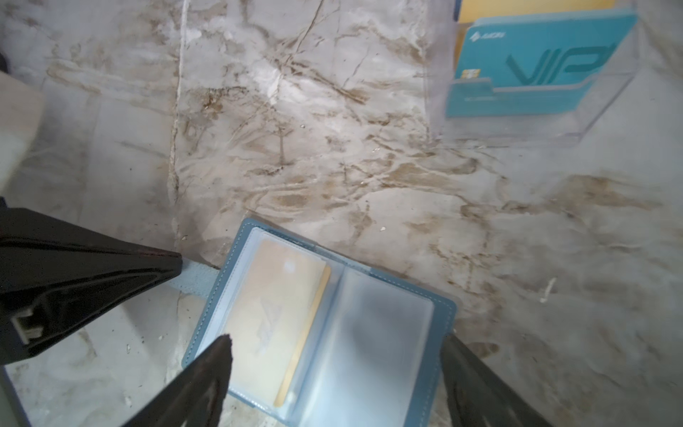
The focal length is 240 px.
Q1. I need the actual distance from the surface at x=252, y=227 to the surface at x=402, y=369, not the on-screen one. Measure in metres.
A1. 0.13 metres.

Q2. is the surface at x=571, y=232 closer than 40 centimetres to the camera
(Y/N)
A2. Y.

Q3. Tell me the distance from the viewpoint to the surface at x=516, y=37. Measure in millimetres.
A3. 140 millimetres.

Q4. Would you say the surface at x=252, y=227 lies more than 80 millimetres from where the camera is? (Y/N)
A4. Y.

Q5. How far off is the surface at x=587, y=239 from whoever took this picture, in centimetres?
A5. 16 centimetres.

